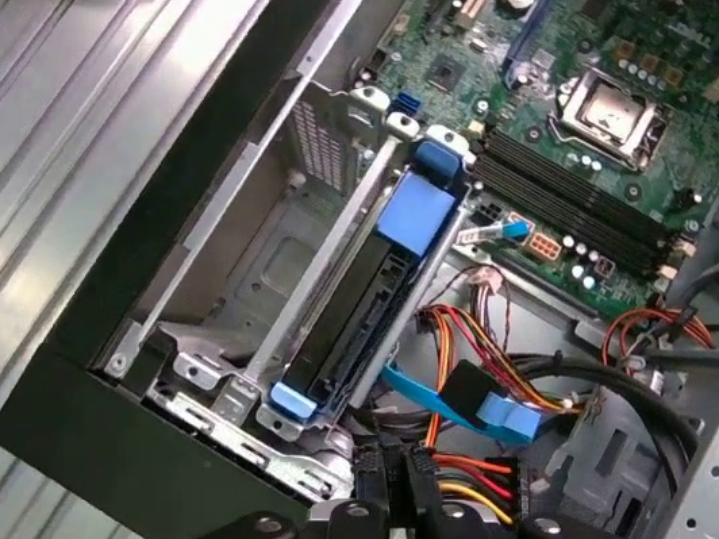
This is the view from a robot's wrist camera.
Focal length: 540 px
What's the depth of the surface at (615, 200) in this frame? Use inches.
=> Around 14 in.
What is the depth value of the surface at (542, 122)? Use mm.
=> Close to 364 mm.
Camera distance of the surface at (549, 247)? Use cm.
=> That's 35 cm.
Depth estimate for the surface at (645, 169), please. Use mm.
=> The depth is 360 mm.
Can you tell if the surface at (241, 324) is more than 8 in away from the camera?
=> yes
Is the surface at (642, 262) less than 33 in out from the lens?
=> yes
